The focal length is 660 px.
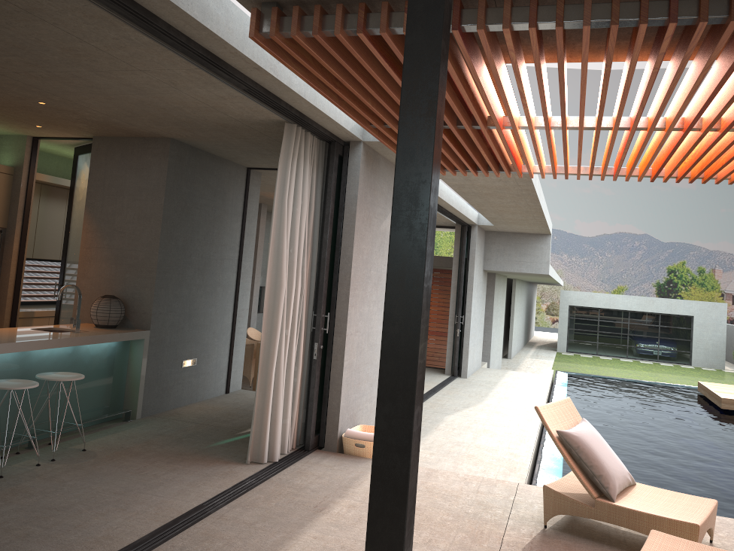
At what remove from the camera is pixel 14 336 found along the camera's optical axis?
223 inches

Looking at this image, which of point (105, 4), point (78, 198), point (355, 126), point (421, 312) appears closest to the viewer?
point (421, 312)

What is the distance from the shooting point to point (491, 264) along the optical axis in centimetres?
1558

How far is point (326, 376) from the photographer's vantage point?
6.44m

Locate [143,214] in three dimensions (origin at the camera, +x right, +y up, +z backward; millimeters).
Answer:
(-2395, 650, -7094)

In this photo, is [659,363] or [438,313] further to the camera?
[659,363]

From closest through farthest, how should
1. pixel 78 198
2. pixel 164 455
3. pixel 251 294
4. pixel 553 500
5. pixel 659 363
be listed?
1. pixel 553 500
2. pixel 164 455
3. pixel 78 198
4. pixel 251 294
5. pixel 659 363

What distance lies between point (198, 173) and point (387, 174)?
219 cm

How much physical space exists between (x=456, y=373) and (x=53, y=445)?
9.56 metres

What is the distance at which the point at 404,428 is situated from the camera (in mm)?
2090

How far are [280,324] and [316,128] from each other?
1.75m

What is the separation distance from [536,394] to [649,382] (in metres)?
5.04

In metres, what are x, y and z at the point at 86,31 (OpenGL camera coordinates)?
(-1.67, 1.44, -3.86)

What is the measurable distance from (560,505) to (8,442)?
167 inches

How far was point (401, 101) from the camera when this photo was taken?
2118 mm

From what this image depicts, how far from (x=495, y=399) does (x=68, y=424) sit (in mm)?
7638

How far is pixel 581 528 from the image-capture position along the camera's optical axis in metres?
4.90

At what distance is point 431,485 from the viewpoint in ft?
18.5

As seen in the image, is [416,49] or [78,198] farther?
[78,198]

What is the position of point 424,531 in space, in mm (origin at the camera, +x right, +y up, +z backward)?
(384, -1703, -4585)

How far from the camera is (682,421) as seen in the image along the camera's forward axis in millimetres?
11239

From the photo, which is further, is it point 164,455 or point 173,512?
point 164,455

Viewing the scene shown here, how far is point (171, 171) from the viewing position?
7094 millimetres
